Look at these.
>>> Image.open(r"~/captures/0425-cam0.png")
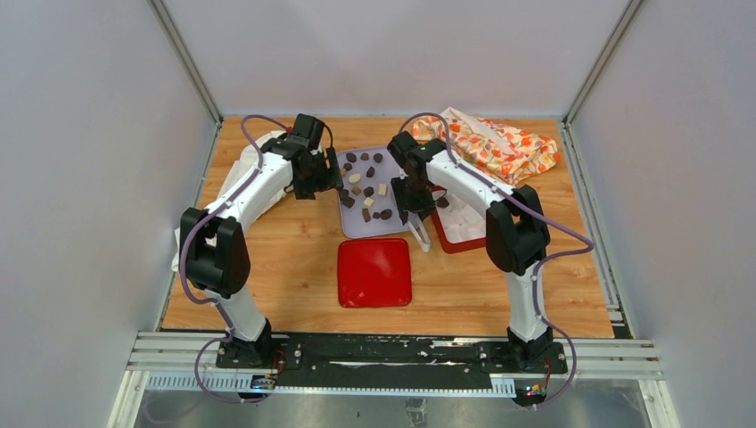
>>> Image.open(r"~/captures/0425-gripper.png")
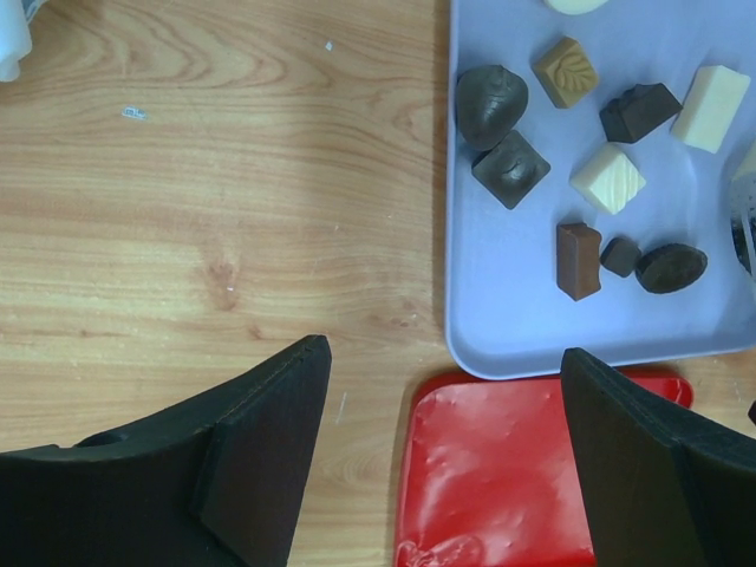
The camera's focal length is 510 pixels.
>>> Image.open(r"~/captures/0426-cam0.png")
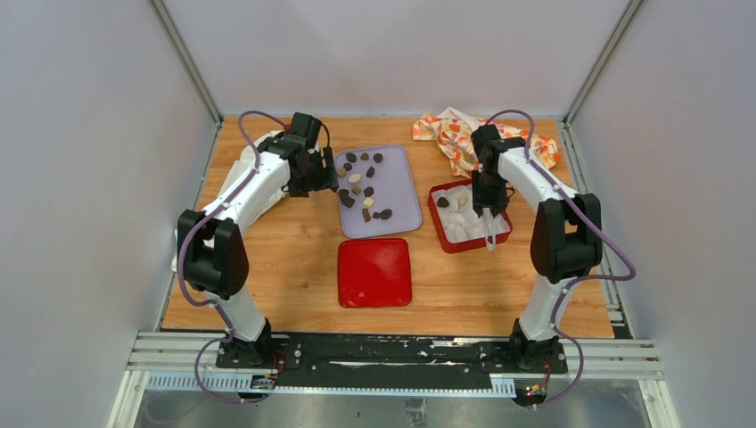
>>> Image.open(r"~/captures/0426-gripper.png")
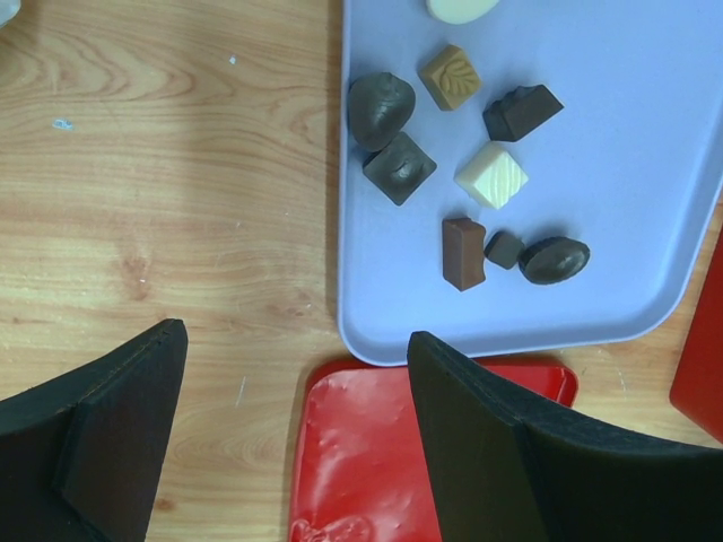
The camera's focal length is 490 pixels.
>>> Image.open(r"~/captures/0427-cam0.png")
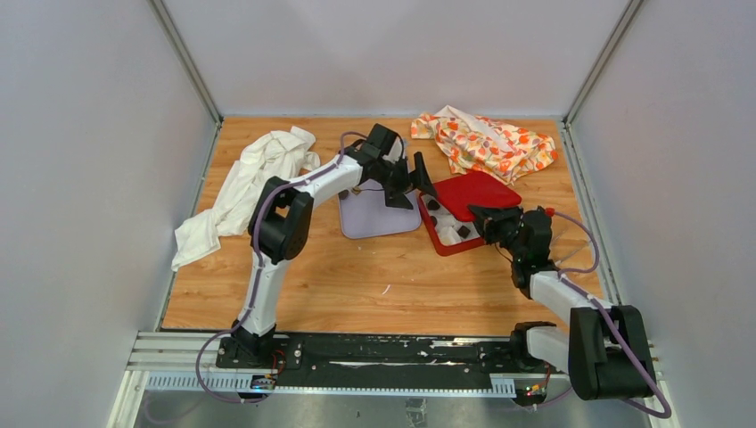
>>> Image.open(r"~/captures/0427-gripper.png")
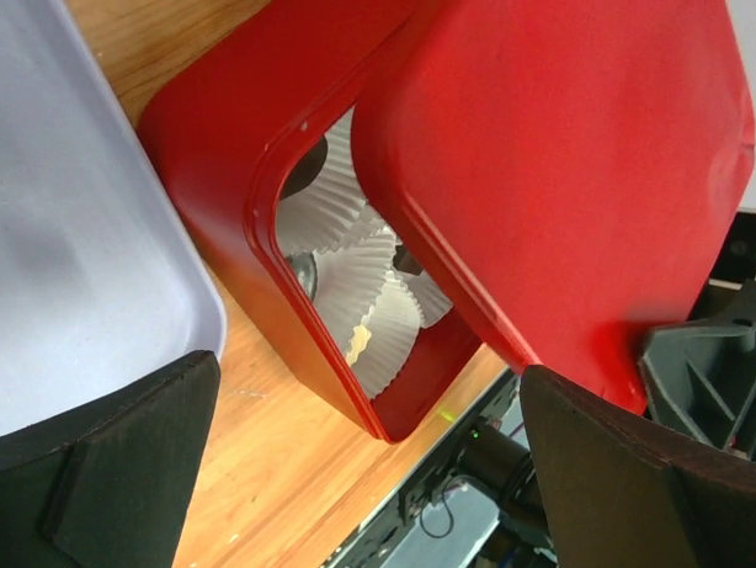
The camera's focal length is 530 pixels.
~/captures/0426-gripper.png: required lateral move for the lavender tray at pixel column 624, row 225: right
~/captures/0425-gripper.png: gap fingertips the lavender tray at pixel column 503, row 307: 13 centimetres
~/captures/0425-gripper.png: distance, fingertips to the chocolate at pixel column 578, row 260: 13 centimetres
